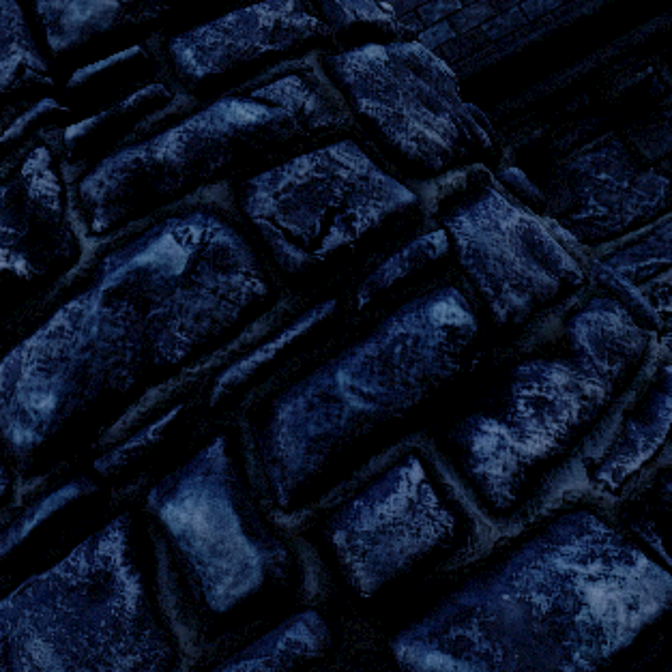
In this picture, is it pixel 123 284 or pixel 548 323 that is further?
pixel 548 323

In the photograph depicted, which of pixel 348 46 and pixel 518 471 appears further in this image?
pixel 348 46

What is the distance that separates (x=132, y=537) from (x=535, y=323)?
1.44 meters

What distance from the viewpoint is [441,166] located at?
260 centimetres

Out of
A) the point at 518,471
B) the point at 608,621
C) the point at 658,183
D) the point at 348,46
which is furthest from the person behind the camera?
the point at 658,183

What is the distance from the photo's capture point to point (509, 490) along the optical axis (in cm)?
204

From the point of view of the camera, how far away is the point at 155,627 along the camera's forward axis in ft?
6.46

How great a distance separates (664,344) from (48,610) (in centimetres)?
234

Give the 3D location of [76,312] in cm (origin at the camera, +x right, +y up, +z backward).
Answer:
(-82, 8, -215)

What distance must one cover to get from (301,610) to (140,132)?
64.1 inches

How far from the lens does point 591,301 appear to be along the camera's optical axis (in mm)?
2612

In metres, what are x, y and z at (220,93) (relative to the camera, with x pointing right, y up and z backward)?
(-0.44, 0.92, -2.48)

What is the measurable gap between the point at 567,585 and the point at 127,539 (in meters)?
1.22

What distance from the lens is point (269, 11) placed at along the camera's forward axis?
2595 mm

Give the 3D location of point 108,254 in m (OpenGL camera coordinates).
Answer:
(-0.75, 0.28, -2.22)

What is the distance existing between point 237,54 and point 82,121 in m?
0.62

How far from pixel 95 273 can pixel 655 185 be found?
5030mm

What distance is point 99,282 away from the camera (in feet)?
7.10

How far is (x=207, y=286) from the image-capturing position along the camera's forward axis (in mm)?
2122

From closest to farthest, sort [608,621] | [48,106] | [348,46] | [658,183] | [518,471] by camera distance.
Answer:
[608,621] < [518,471] < [48,106] < [348,46] < [658,183]

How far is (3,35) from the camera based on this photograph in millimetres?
2410

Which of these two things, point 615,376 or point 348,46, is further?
point 348,46

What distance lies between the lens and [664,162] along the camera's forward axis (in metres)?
5.72
